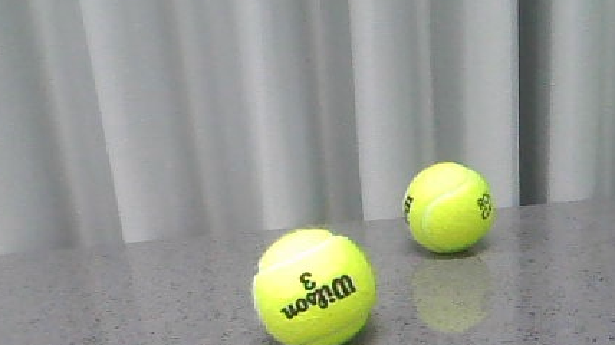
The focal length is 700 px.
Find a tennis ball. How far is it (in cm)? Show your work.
Pixel: (313, 291)
Opposite edges: (253, 289), (375, 289)
Size in pixels = 375 − 253 = 122 px
Physical size ≈ 6.7 cm
Distance = focal length × physical size ÷ size in pixels = 700 × 6.7 ÷ 122 = 38.4 cm
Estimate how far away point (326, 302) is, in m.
0.37
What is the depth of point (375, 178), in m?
0.67
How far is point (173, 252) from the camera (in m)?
0.63
